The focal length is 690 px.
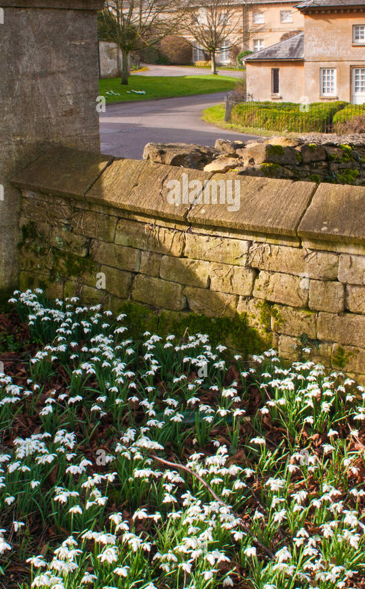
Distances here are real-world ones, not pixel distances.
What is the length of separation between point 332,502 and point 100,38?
125ft

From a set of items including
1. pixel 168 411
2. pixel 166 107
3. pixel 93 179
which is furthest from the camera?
pixel 166 107

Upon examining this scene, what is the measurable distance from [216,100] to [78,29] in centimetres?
3631

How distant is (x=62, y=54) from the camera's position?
18.8 ft

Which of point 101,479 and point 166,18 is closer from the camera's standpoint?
point 101,479

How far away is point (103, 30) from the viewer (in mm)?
37343

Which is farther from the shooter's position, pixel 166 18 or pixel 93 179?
pixel 166 18

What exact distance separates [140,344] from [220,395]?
844mm

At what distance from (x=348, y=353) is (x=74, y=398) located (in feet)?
5.40

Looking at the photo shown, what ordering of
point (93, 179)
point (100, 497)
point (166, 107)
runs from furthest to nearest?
point (166, 107) → point (93, 179) → point (100, 497)

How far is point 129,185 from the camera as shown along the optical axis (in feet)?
16.4

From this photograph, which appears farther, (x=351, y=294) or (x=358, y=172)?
(x=358, y=172)

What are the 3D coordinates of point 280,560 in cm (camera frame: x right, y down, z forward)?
(40, 108, 293)

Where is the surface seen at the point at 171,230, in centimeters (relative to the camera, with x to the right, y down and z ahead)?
(-7, -45, 480)

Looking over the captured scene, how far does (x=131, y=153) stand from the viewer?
17092 millimetres

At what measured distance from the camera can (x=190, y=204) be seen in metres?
4.62

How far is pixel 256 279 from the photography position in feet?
14.6

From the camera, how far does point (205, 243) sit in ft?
15.2

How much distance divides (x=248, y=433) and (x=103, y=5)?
13.3 feet

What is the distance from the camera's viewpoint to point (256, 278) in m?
4.44

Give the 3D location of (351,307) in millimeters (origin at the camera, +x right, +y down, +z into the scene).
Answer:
(1005, 76, 4101)

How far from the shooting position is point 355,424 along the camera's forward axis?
4.00 metres

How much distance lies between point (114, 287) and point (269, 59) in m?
31.9
